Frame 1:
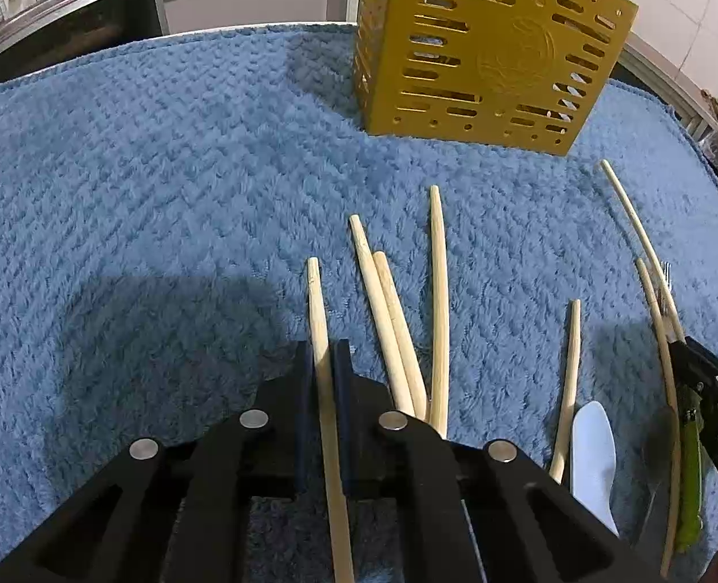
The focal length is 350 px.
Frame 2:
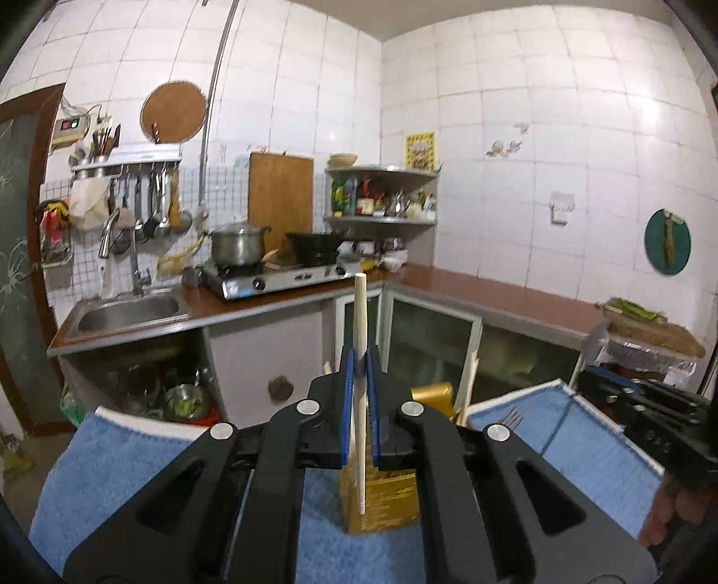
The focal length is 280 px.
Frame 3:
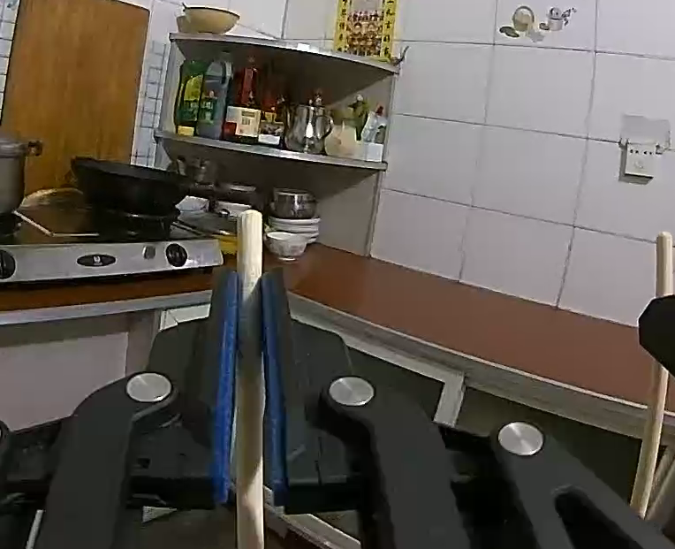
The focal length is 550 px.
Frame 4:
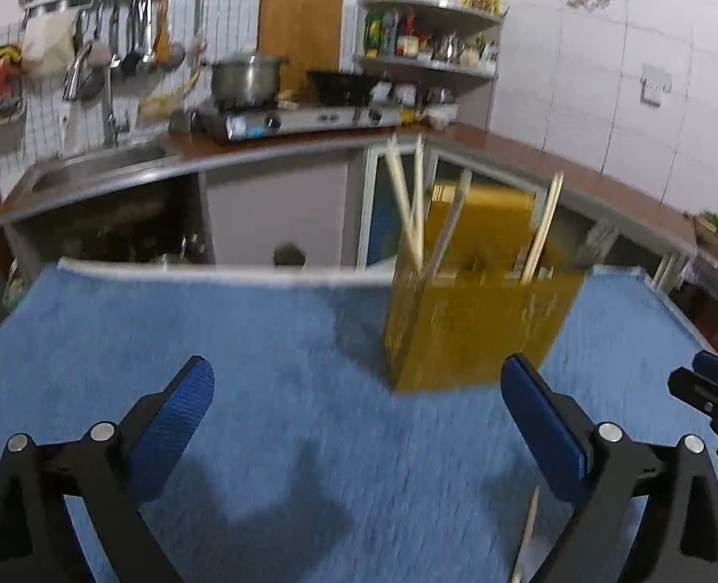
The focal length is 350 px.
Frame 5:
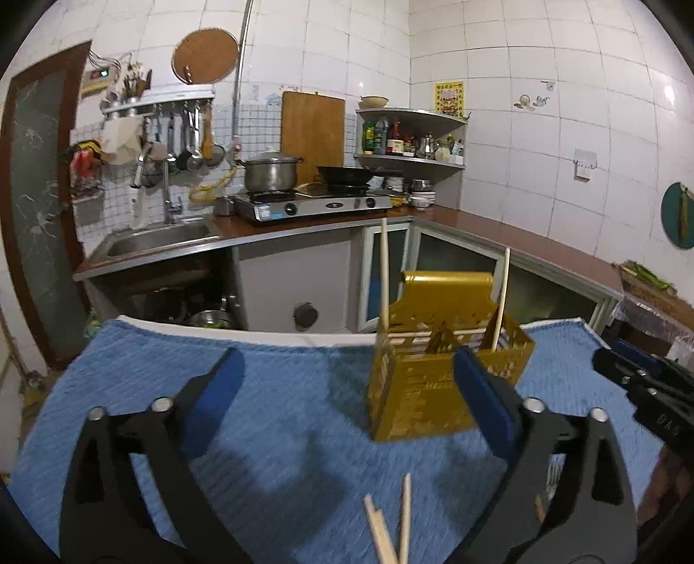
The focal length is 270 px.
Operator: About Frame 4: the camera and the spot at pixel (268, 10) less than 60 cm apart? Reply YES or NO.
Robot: NO.
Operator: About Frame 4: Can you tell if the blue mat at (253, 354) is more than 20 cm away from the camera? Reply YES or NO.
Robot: YES.
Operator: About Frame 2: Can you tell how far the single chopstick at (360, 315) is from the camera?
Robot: Approximately 12.6 cm.
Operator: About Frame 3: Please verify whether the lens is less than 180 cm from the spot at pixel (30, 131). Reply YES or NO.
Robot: YES.
